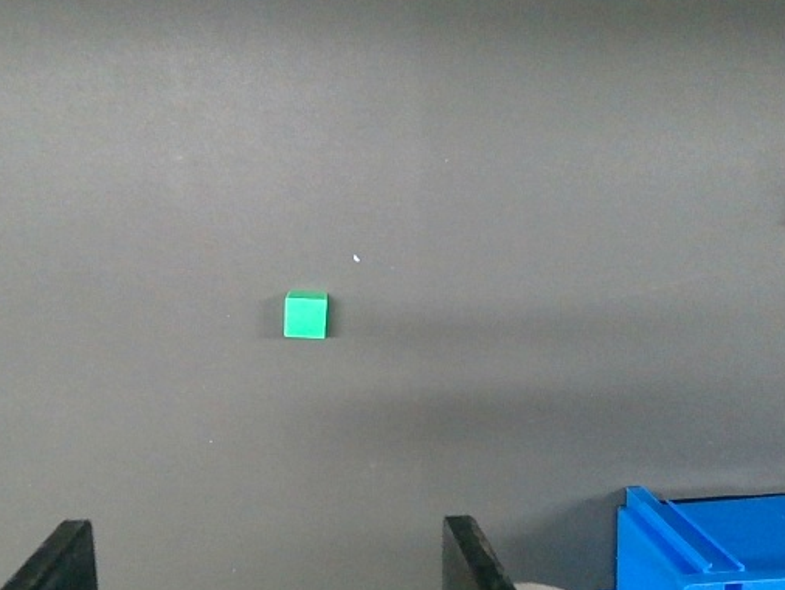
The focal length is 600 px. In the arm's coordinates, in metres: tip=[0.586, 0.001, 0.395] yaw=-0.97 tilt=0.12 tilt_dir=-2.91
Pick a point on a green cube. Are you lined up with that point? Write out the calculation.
Green cube: pixel (304, 315)
Spot straight below the gripper: (315, 319)
Error right in the picture: about -0.009 m
Error up in the picture: about 0.003 m
Picture right, in the arm's axes = (cos(yaw), sin(yaw)) = (cos(-0.97), sin(-0.97)) = (0.565, -0.825)
Picture up, in the arm's axes = (-sin(yaw), cos(yaw)) = (0.825, 0.565)
Move = error right * picture right + error up * picture up = -0.009 * (0.565, -0.825) + 0.003 * (0.825, 0.565) = (-0.003, 0.009) m
Target = tip + move = (0.586, 0.001) + (-0.003, 0.009) = (0.583, 0.010) m
Distance to move = sqrt((-0.003)^2 + 0.009^2) = 0.009 m
Lined up (within 0.02 m)? 0.009 < 0.02, so yes
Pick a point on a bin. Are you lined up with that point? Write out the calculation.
Bin: pixel (708, 575)
Spot straight below the gripper: (315, 319)
Error right in the picture: about 0.298 m
Error up in the picture: about -0.182 m
Picture right, in the arm's axes = (cos(yaw), sin(yaw)) = (cos(-0.97), sin(-0.97)) = (0.565, -0.825)
Picture up, in the arm's axes = (-sin(yaw), cos(yaw)) = (0.825, 0.565)
Move = error right * picture right + error up * picture up = 0.298 * (0.565, -0.825) + (-0.182) * (0.825, 0.565) = (0.018, -0.349) m
Target = tip + move = (0.586, 0.001) + (0.018, -0.349) = (0.604, -0.348) m
Distance to move = sqrt(0.018^2 + (-0.349)^2) = 0.349 m
Lined up (within 0.02 m)? 0.349 >= 0.02, so no
